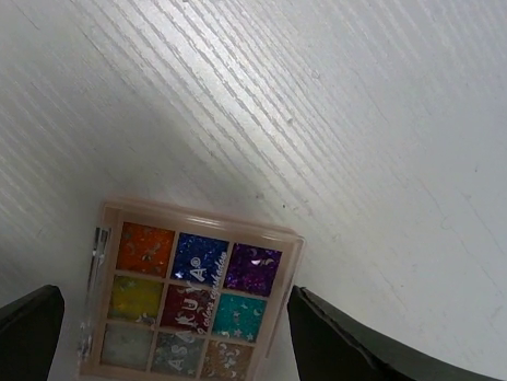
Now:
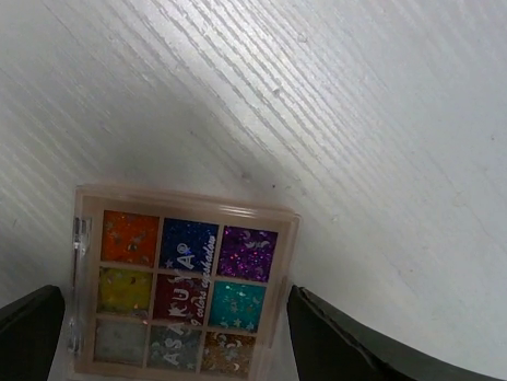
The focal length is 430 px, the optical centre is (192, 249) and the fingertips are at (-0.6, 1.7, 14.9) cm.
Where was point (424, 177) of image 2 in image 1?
[417, 202]
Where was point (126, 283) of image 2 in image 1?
[137, 291]
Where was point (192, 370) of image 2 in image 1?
[192, 376]
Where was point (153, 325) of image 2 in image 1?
[160, 332]
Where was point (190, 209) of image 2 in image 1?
[204, 225]
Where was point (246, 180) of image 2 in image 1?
[259, 200]
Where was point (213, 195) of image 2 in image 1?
[227, 213]
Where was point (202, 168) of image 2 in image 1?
[218, 187]
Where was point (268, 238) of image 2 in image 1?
[272, 256]
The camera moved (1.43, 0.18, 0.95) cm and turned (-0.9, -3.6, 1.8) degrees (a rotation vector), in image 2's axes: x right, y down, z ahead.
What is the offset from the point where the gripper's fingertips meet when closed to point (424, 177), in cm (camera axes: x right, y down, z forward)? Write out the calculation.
Match in image 1: (417, 202)
Lens distortion: small
Without the rotation = (417, 202) rotated by (0.9, 3.6, -1.8) degrees = (451, 186)
Shift in x = 451 - 424 = 27 px
Pixels from centre = 451 - 192 = 259 px
Depth = (focal length * move right - pixels from centre * move ahead) / shift = (430 * 1.43 - 259 * 0.95) / 27 = (614.9 - 246.05) / 27 = 368.85 / 27 = 13.7 cm
Right of the camera = (x - centre x) * depth / focal length = (424 - 192) * 13.7 / 430 = 7.4 cm
Down from the camera = (y - centre y) * depth / focal length = (177 - 249) * 13.7 / 430 = -2.3 cm
From the fingertips = (right, down, depth) - fingertips = (7.4, -2.3, 13.7) - (-0.6, 1.7, 14.9) = (8.0, -4.0, -1.2) cm
Between the fingers? no
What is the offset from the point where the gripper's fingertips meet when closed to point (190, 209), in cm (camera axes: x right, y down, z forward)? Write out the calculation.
Match in image 1: (204, 225)
Lens distortion: small
Without the rotation = (204, 225) rotated by (0.9, 3.6, -1.8) degrees = (230, 217)
Shift in x = 230 - 190 = 40 px
Pixels from centre = 230 - 192 = 38 px
Depth = (focal length * move right - pixels from centre * move ahead) / shift = (430 * 1.43 - 38 * 0.95) / 40 = (614.9 - 36.1) / 40 = 578.8 / 40 = 14.5 cm
Right of the camera = (x - centre x) * depth / focal length = (190 - 192) * 14.5 / 430 = -0.1 cm
Down from the camera = (y - centre y) * depth / focal length = (209 - 249) * 14.5 / 430 = -1.3 cm
From the fingertips = (right, down, depth) - fingertips = (-0.1, -1.3, 14.5) - (-0.6, 1.7, 14.9) = (0.5, -3.0, -0.4) cm
Between the fingers? no
